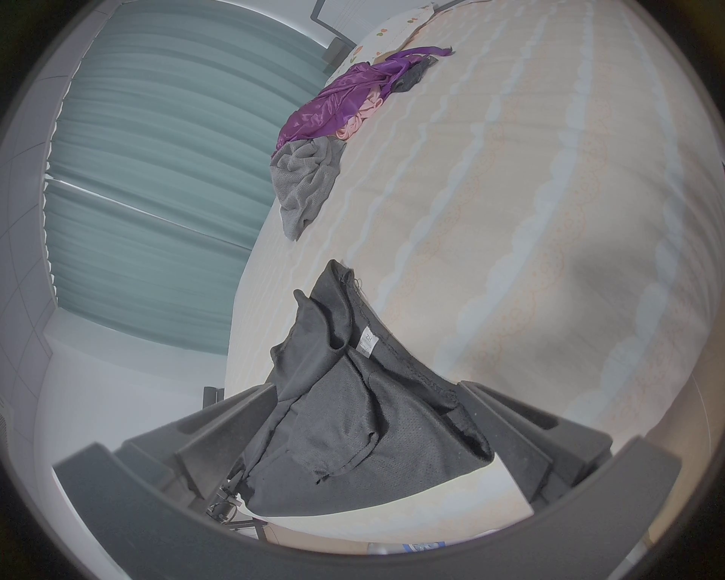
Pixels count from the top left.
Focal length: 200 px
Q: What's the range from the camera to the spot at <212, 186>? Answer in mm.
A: 1128 millimetres
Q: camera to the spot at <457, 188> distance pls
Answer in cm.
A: 13.3 centimetres
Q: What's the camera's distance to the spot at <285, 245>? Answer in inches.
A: 18.5 inches
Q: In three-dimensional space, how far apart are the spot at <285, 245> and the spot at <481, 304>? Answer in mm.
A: 466 millimetres
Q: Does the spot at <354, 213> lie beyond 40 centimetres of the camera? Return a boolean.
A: False
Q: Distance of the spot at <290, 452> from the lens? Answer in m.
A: 0.185 metres
